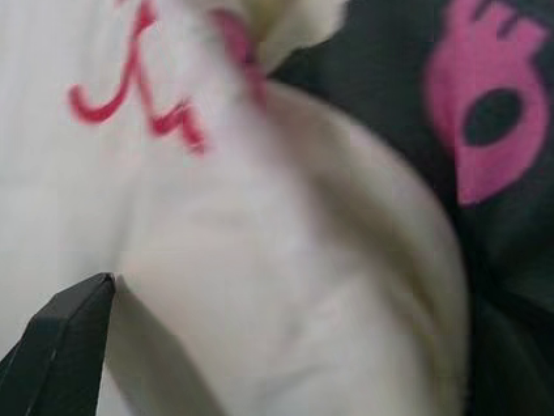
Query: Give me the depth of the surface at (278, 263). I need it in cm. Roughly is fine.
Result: roughly 8 centimetres
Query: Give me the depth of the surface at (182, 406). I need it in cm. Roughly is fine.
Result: roughly 10 centimetres
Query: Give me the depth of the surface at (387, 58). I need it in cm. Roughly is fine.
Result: roughly 10 centimetres
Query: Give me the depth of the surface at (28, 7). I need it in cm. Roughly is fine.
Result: roughly 12 centimetres
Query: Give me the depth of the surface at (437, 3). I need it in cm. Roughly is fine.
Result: roughly 9 centimetres
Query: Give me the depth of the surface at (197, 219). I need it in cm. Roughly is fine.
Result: roughly 9 centimetres
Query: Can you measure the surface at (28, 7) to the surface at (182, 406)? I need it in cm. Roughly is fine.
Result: roughly 10 centimetres
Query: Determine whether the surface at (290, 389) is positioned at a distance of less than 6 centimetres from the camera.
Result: no
